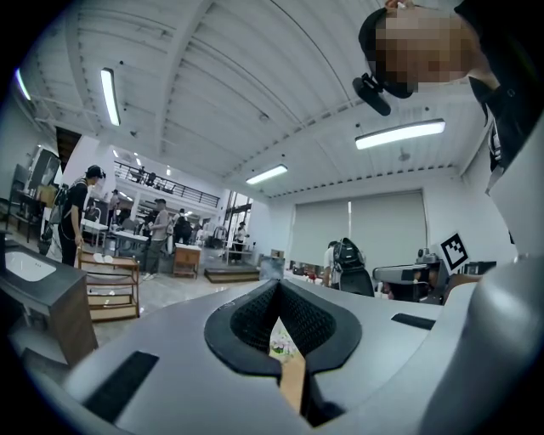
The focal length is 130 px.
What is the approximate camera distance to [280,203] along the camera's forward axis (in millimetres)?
4593

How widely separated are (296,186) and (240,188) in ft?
5.893

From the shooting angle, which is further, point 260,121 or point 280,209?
point 280,209

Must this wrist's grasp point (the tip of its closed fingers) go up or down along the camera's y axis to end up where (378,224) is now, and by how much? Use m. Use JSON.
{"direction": "down", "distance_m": 0.127}

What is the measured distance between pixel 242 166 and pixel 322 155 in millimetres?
1847

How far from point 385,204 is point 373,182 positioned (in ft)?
1.952

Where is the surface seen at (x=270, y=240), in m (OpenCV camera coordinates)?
(-0.187, 0.844, 4.462)

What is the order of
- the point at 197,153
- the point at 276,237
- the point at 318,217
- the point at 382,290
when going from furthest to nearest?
1. the point at 276,237
2. the point at 318,217
3. the point at 197,153
4. the point at 382,290

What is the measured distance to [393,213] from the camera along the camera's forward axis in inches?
90.50

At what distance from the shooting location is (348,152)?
2.061m

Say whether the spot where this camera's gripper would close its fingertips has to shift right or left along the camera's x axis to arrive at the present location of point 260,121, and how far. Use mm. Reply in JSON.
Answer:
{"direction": "left", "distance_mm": 248}

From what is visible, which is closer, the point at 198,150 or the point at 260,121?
the point at 260,121

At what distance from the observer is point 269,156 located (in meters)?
2.523

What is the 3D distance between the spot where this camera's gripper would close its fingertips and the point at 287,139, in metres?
2.323

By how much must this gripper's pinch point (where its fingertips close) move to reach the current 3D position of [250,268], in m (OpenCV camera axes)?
(-0.860, 1.646, 3.949)

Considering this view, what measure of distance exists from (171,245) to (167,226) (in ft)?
1.418

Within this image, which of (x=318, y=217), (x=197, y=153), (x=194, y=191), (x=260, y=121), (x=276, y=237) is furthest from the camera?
(x=194, y=191)

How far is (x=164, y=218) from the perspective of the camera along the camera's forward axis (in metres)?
2.177

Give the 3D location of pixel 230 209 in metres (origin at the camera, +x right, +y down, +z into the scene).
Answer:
(-2.118, -0.349, 5.836)

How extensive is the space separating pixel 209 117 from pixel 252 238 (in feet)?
13.795

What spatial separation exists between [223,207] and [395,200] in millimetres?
6217

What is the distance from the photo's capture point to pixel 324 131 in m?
1.558

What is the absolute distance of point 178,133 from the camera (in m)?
1.940

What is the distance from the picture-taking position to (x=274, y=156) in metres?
2.546

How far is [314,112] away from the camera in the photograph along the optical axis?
1.446 m

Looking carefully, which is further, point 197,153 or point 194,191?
point 194,191

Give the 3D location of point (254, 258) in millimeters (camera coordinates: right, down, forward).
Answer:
(-809, 1581, 4689)
